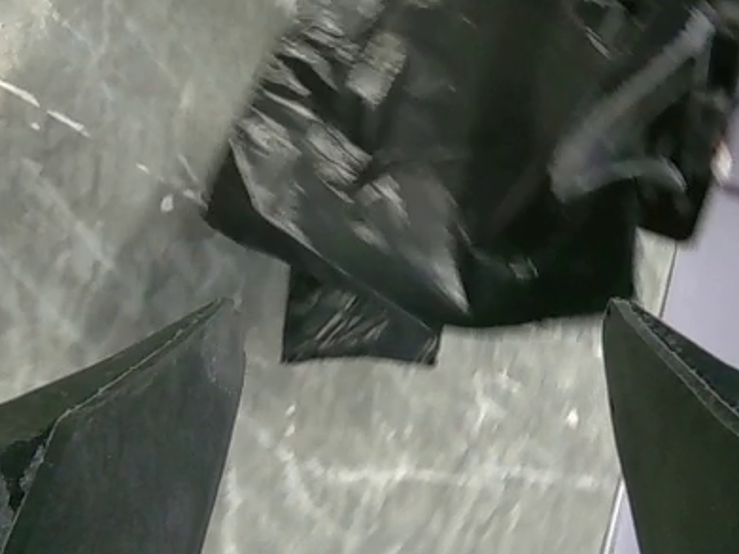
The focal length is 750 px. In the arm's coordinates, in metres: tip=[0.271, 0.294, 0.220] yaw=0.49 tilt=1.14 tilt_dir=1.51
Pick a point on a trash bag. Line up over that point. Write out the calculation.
Trash bag: at (414, 103)
Spot straight below the gripper: (34, 282)
Gap right in the picture ≈ 0.054 m
Gap up in the picture ≈ 0.059 m
Picture right, in the arm's axes = (cos(yaw), sin(yaw)) = (cos(0.49), sin(0.49)) = (0.882, 0.471)
Picture up, in the arm's axes = (-sin(yaw), cos(yaw)) = (-0.471, 0.882)
Move = gap right × picture right + gap up × picture up = 0.054 × (0.882, 0.471) + 0.059 × (-0.471, 0.882) = (0.020, 0.077) m
Target = tip + move = (0.271, 0.294) + (0.020, 0.077) = (0.291, 0.371) m
Distance to move = √(0.020² + 0.077²) = 0.080 m
Already lined up (within 0.02 m)? 0.080 ≥ 0.02, so no
